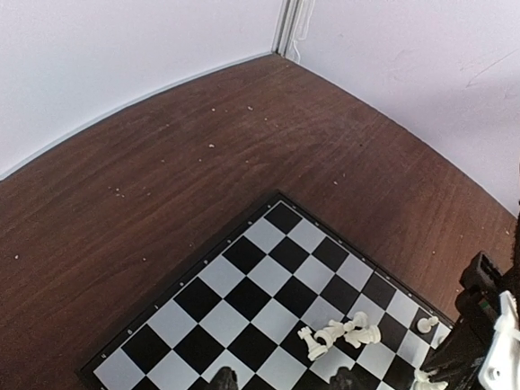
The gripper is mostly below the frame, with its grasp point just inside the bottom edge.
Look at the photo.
Must the end effector translate rightward to align with the white pawn near x=315, y=348? True or false?
True.
How far forward of the tool tip is the white pawn near x=315, y=348, along the tool axis, in inches?
4.3
How far are you from the black-and-grey chequered board near x=282, y=274? Measure from the fingertips. I need it in inches.
7.5
